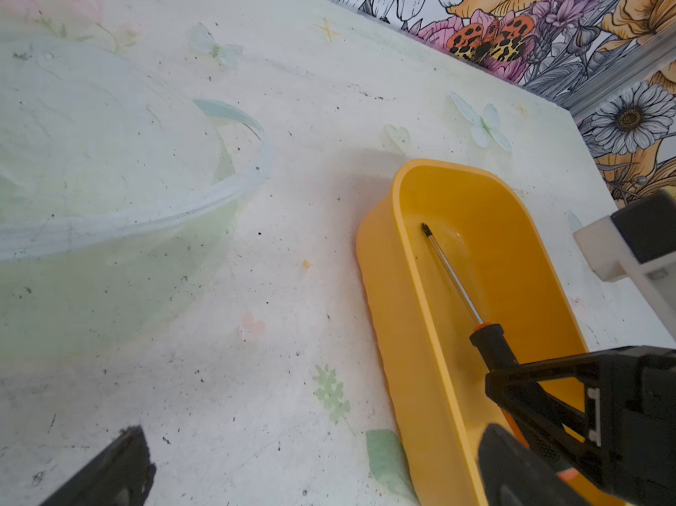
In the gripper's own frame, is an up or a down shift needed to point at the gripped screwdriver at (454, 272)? Go down.
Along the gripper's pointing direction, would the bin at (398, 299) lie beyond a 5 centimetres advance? yes
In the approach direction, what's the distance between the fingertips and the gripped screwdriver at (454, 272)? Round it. 20 centimetres along the approach axis.
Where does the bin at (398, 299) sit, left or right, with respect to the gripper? Should be right.
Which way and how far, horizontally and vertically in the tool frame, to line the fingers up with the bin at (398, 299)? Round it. The gripper should go 5 centimetres to the right and 3 centimetres down.
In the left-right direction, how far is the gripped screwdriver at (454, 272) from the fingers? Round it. Probably 12 centimetres to the right.
